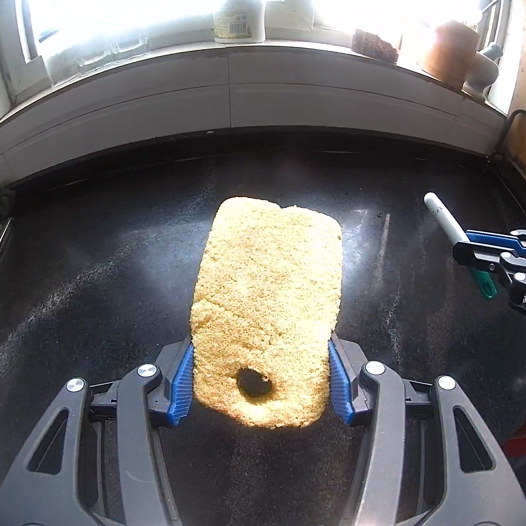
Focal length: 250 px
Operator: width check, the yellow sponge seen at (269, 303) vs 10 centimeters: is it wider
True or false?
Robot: false
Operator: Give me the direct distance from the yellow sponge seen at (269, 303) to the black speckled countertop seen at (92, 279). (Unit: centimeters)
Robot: about 25 centimeters
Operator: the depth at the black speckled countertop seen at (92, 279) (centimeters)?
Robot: about 25 centimeters
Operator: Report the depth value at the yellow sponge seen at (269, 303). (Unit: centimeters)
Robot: about 10 centimeters
